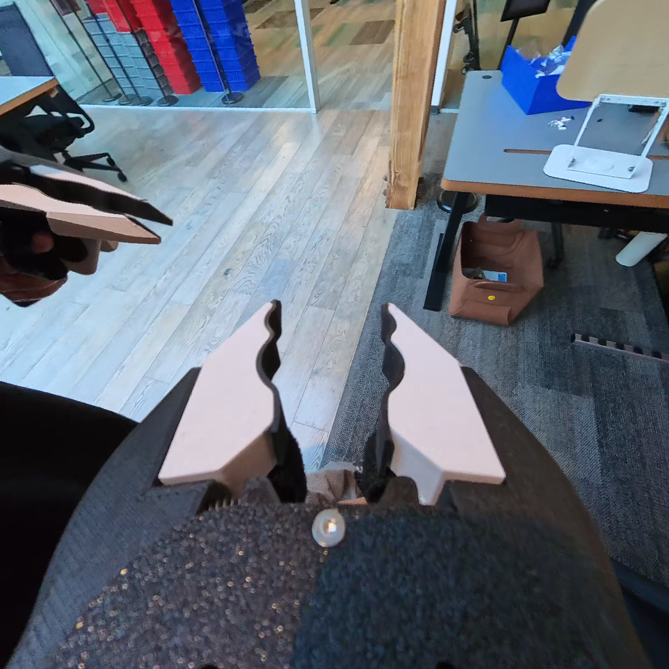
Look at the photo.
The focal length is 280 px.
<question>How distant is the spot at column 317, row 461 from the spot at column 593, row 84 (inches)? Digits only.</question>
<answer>54.7</answer>
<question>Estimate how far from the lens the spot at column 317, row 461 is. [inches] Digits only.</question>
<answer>44.4</answer>
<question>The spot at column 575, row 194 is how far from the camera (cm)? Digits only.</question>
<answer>72.4</answer>
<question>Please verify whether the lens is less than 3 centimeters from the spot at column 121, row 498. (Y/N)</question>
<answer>N</answer>
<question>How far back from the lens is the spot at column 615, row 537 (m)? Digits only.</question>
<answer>0.922</answer>
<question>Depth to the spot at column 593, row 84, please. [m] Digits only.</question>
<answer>0.679</answer>
